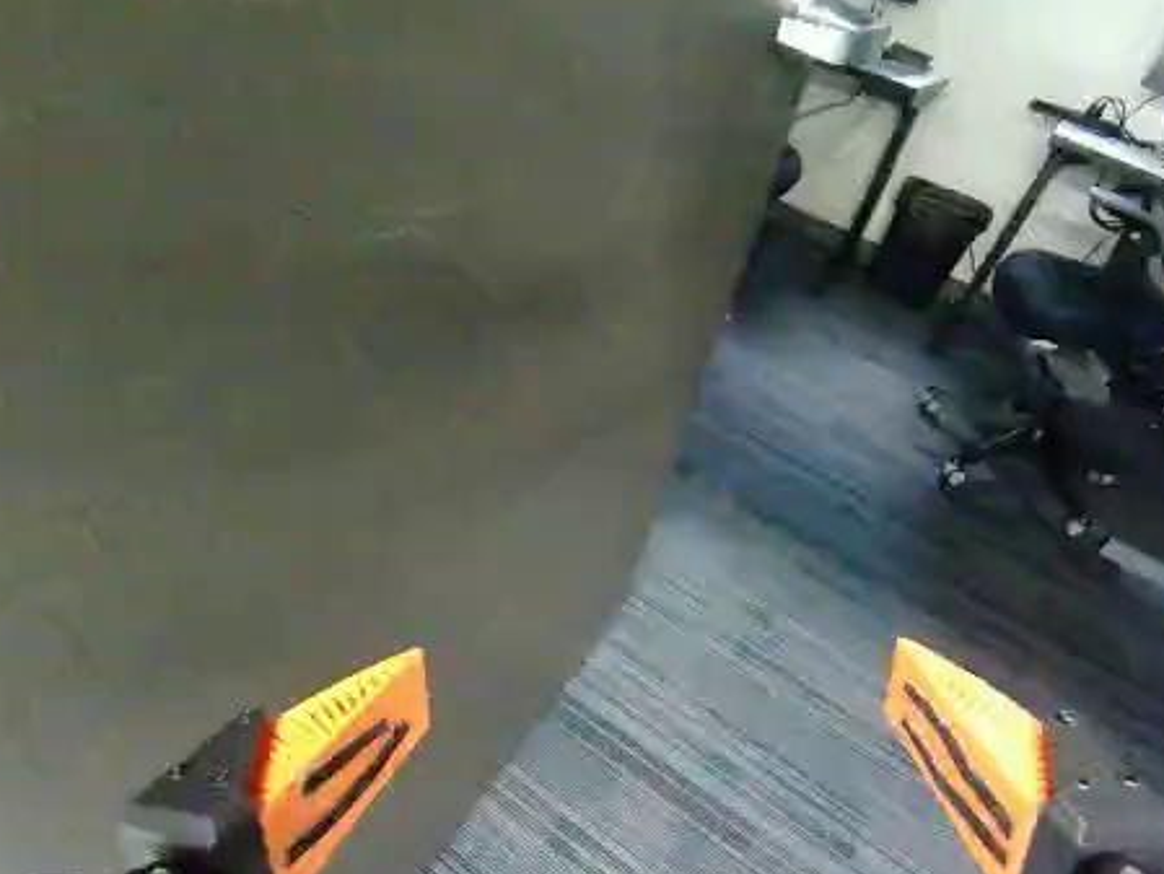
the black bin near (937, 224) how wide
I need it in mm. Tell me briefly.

The black bin near (937, 224) is approximately 311 mm in width.

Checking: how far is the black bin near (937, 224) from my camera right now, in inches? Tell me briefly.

The black bin near (937, 224) appears at a camera distance of 95.3 in.

